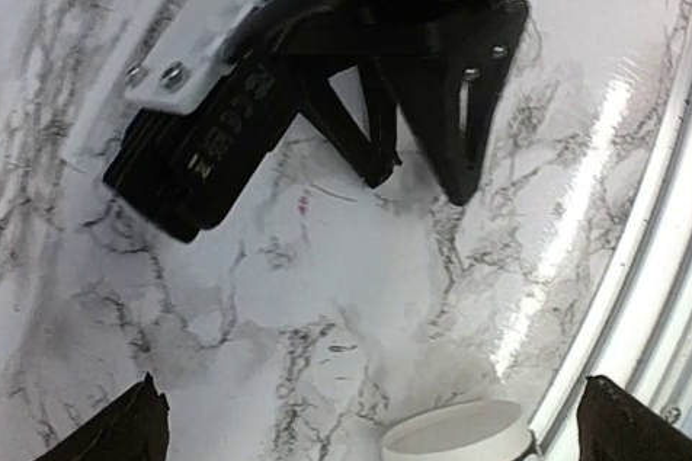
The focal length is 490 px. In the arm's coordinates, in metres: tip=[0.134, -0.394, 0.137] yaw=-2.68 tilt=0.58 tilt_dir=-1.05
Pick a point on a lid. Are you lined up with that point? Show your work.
Lid: pixel (423, 439)
Going straight down, the gripper lands at: (382, 314)
Offset right in the image ≈ 0.017 m
Offset up in the image ≈ -0.045 m
Image right, in the arm's axes = (cos(yaw), sin(yaw)) = (cos(-2.68), sin(-2.68)) = (-0.895, -0.445)
Image up, in the arm's axes = (-sin(yaw), cos(yaw)) = (0.445, -0.895)
Move = offset right × image right + offset up × image up = 0.017 × (-0.895, -0.445) + (-0.045) × (0.445, -0.895) = (-0.035, 0.033) m
Target = tip + move = (0.134, -0.394) + (-0.035, 0.033) = (0.099, -0.361) m
Length of the move = √((-0.035)² + 0.033²) = 0.048 m
Lined up (within 0.02 m)? 0.048 ≥ 0.02, so no
